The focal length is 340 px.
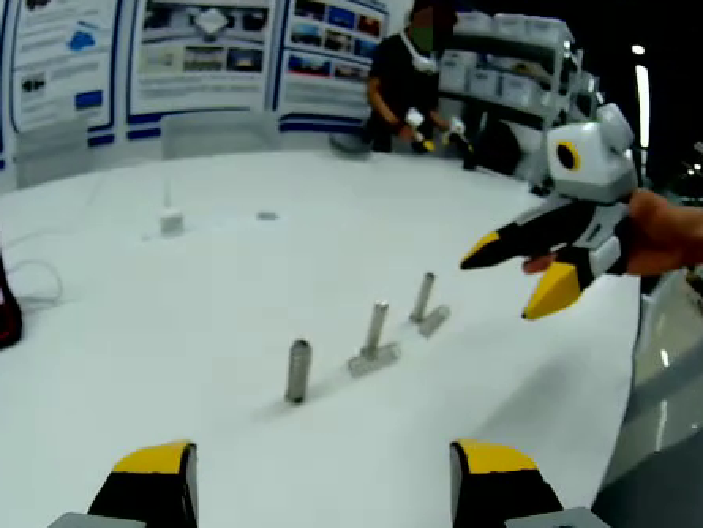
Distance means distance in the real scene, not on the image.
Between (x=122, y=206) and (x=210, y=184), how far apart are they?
0.717 ft

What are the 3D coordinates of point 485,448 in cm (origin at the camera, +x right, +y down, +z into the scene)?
(4.6, 5.9, 9.2)

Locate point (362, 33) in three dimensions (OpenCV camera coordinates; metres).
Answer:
(0.139, -1.874, 2.266)

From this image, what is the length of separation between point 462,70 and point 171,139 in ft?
8.209

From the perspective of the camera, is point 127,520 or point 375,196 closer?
point 127,520

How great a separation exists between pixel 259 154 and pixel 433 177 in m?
0.610

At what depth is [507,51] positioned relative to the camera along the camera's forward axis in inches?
84.08

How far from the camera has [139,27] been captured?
4.261ft

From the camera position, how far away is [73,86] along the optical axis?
3.970ft

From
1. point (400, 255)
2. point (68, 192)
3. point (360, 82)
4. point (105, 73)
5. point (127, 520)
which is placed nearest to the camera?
point (127, 520)

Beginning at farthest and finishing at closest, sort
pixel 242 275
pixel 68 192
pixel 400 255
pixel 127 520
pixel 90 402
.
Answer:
pixel 68 192
pixel 400 255
pixel 242 275
pixel 90 402
pixel 127 520

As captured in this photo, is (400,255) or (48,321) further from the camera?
(400,255)

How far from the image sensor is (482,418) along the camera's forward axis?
25.2cm

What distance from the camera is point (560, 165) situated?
0.243 metres

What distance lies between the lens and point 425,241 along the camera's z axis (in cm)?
58.0

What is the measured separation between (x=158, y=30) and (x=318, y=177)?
164.5 centimetres

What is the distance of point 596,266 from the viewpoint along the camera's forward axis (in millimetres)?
187

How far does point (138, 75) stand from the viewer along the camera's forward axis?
1.458 meters

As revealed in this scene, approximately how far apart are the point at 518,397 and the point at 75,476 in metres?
0.378

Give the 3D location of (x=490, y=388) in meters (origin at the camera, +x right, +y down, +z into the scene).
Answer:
(0.136, 0.115, 0.286)

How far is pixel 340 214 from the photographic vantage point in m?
0.626

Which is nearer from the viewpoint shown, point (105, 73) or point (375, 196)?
point (375, 196)

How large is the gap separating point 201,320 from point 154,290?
0.273 feet
